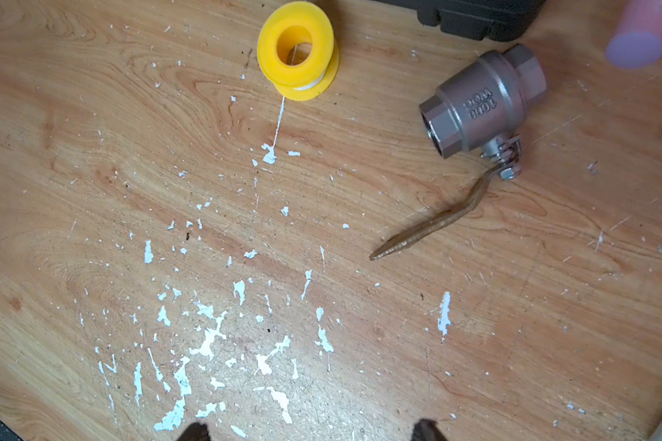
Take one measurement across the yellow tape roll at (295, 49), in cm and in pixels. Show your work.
Physical size ≈ 5.7 cm
Edge pixels: (258, 62), (334, 41)
Size in pixels = √((334 - 258)² + (62 - 41)²) = 79 px
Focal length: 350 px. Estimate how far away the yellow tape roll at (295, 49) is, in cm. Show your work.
Distance from the camera = focal length × physical size / size in pixels = 350 × 5.7 / 79 = 25.3 cm
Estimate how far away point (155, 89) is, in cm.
31.9
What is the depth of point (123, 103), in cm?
32.9
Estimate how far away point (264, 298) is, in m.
0.287
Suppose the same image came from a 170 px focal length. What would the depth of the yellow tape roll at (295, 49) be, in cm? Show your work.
Distance from the camera = focal length × physical size / size in pixels = 170 × 5.7 / 79 = 12.3 cm
